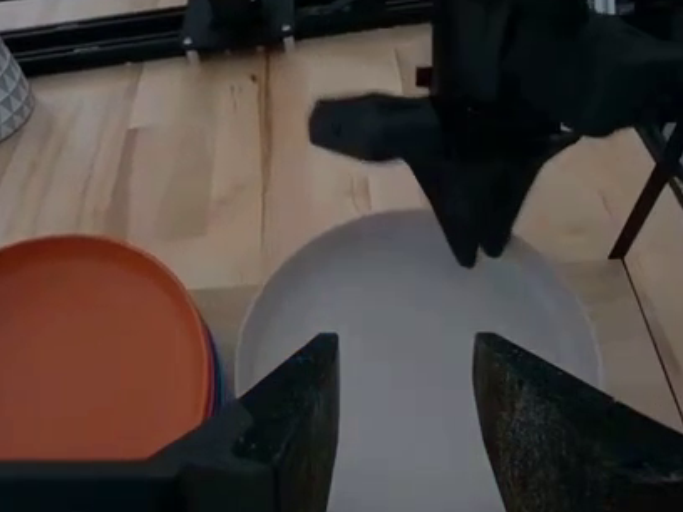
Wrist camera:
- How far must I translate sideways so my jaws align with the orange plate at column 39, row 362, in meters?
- 0.187 meters left to line up with the orange plate at column 39, row 362.
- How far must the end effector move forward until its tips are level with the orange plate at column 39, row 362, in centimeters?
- Around 15.9 centimeters forward.
